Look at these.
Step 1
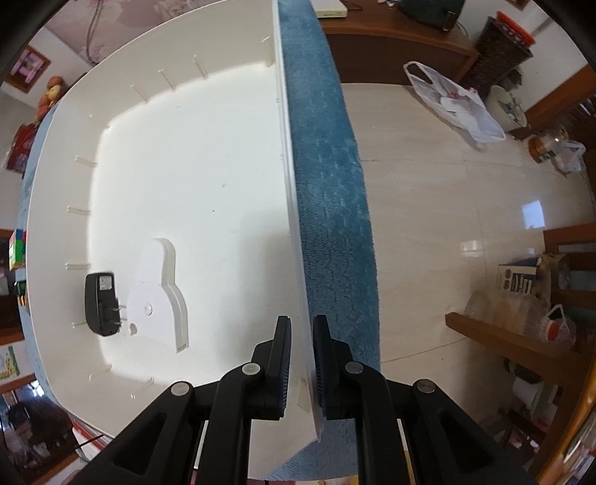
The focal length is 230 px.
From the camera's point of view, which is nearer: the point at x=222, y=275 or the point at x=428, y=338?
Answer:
The point at x=222, y=275 is nearer the lens.
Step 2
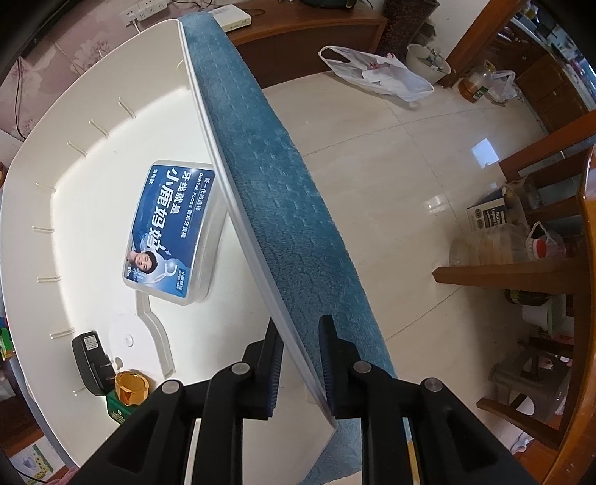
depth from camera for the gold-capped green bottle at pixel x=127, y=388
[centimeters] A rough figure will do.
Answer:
The gold-capped green bottle at pixel x=127, y=388 sits about 12 cm away.
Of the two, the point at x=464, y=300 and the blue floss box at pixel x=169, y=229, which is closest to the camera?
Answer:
The blue floss box at pixel x=169, y=229, by the look of it.
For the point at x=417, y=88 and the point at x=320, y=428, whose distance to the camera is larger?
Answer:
The farther one is the point at x=417, y=88.
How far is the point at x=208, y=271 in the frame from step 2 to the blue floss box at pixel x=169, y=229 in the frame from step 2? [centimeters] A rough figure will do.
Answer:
Best guess: 4 cm.
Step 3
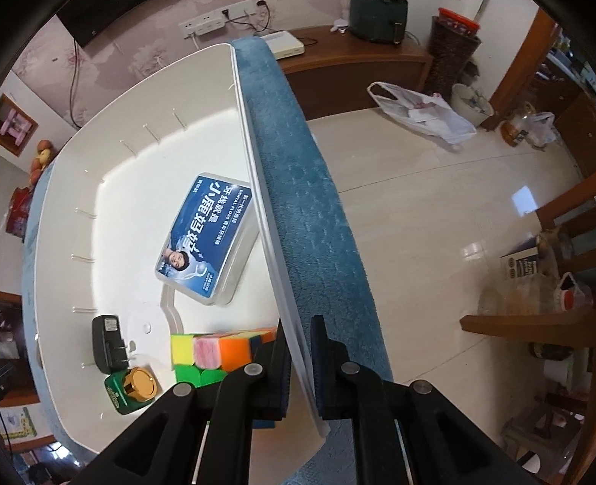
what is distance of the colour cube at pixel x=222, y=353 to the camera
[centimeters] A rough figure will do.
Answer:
About 10 cm.
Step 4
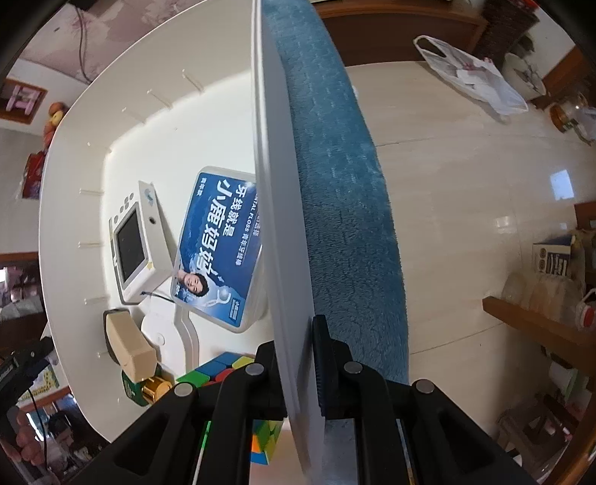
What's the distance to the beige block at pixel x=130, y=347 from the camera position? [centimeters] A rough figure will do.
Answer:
Looks like 13 cm.
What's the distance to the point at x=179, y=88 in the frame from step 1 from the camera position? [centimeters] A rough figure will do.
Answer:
Approximately 18 cm.
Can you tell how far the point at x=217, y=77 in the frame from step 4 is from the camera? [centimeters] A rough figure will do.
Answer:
Somewhere near 16 cm.
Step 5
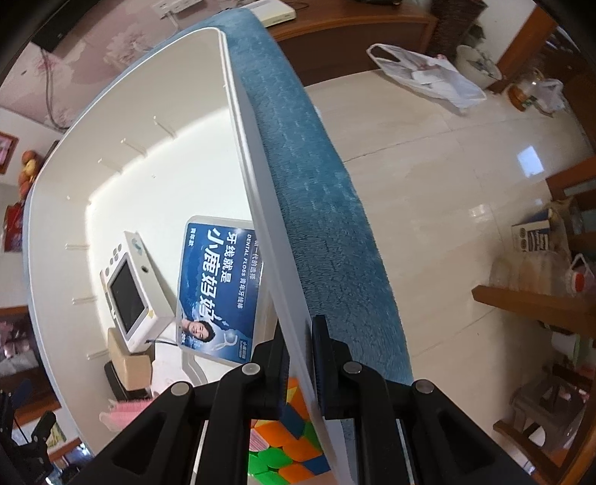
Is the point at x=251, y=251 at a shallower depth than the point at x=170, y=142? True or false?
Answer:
true
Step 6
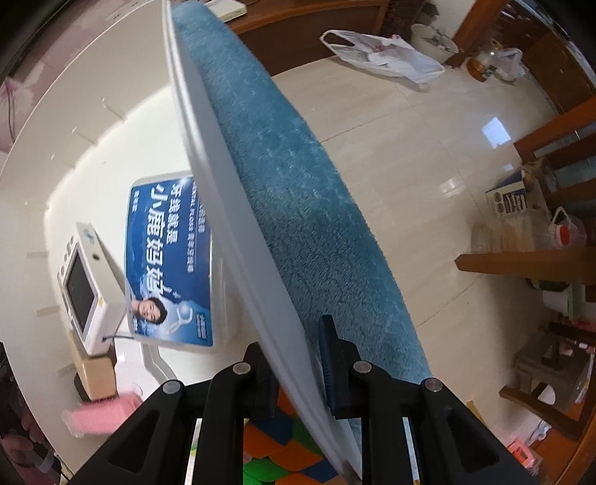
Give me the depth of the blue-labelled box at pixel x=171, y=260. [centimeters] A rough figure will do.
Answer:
10 cm.
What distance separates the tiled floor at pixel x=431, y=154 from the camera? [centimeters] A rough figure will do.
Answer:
Approximately 82 cm.
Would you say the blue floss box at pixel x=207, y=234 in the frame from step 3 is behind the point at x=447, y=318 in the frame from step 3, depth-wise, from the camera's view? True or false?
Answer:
false
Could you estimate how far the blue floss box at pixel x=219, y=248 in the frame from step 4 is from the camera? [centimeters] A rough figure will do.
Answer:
I'd estimate 12 cm.
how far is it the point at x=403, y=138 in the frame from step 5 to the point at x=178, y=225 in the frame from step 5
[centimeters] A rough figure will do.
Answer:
I get 94 cm.
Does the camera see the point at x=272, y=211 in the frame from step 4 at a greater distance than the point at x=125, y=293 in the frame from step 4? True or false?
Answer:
false
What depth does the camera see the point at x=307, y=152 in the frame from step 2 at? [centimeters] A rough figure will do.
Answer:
About 88 cm from the camera.
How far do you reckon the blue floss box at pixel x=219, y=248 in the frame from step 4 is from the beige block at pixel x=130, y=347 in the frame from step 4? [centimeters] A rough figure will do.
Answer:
~12 cm
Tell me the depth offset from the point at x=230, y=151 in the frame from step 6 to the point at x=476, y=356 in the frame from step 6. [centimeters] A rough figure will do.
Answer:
It's 61 cm deeper.
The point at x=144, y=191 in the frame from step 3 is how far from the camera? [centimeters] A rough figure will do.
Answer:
21 cm or so.
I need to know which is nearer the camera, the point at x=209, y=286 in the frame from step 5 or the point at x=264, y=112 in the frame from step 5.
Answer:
I'd say the point at x=209, y=286 in the frame from step 5.
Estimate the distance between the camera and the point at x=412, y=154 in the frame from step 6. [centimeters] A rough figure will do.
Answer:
82 cm from the camera.
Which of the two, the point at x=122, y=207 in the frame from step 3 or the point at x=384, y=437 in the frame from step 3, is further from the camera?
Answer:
The point at x=122, y=207 in the frame from step 3 is the farther one.
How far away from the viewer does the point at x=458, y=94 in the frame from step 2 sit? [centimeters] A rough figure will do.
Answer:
Maybe 100 cm.
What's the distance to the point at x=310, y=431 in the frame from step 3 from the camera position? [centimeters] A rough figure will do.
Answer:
13 cm or so.
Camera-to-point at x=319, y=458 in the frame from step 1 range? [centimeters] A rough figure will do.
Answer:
I'd estimate 14 cm.
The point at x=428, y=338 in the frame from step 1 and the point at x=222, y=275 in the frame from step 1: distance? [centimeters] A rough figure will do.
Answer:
Approximately 90 cm.
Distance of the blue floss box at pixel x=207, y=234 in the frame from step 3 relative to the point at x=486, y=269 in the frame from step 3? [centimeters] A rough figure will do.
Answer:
My estimate is 108 cm.
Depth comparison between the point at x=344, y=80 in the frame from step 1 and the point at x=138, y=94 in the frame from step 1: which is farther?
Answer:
The point at x=344, y=80 in the frame from step 1 is the farther one.
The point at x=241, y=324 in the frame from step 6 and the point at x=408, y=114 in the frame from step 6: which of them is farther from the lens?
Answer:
It's the point at x=408, y=114 in the frame from step 6.
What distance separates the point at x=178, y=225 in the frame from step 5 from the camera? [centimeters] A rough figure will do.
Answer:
It's 17 cm away.
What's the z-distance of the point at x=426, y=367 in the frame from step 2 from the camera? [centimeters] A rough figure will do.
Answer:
I'd say 78 cm.
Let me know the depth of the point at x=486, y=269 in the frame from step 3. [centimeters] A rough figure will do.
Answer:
Close to 77 cm.
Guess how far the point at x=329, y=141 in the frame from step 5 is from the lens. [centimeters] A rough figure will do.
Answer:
I'd say 17 cm.
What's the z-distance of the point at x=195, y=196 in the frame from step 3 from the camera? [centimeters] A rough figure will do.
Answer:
Roughly 16 cm.
